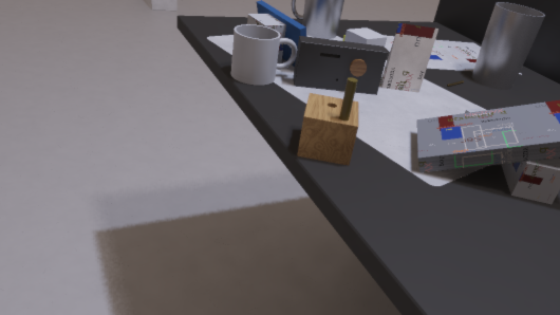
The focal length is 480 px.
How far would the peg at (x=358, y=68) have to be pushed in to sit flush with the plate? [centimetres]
Roughly 0.7 centimetres
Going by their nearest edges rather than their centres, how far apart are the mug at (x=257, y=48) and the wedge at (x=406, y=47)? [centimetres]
Roughly 16.5 centimetres
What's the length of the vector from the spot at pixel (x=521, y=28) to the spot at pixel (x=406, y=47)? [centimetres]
Roughly 24.9 centimetres
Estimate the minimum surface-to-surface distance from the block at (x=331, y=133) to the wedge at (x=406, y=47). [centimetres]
Roughly 23.1 centimetres
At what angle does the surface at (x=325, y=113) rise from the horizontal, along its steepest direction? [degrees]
Roughly 0 degrees
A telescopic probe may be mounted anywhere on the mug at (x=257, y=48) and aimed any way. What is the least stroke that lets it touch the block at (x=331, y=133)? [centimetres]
Roughly 15.8 centimetres
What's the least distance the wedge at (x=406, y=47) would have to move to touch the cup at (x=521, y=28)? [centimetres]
Roughly 17.3 centimetres
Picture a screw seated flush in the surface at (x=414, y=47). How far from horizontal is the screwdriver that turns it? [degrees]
Roughly 0 degrees
